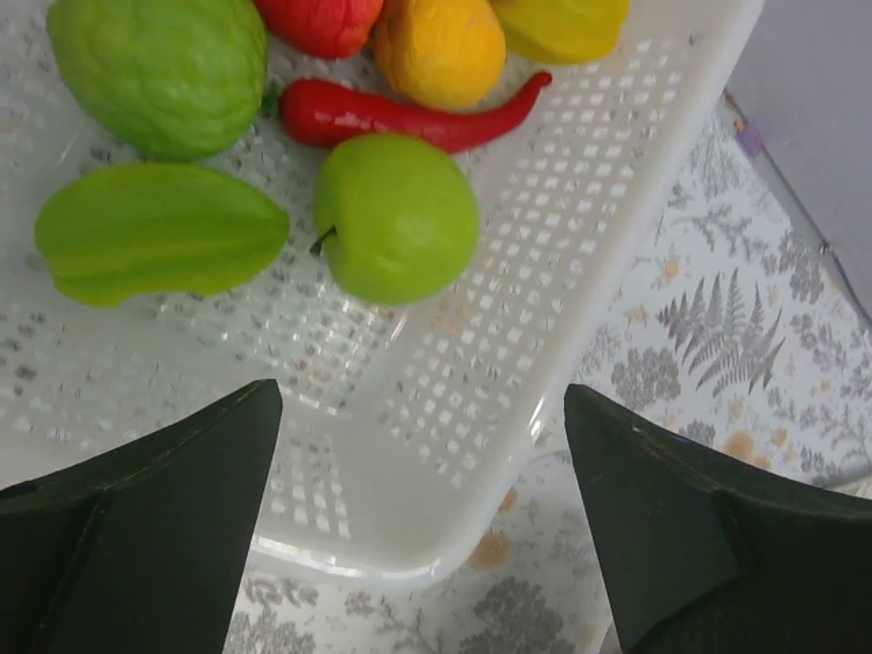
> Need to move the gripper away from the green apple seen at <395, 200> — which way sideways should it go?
right
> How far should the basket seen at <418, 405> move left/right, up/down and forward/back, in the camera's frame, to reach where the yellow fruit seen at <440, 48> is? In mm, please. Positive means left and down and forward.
(-10, -166, -45)
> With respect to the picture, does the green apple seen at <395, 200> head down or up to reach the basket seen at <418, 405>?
down
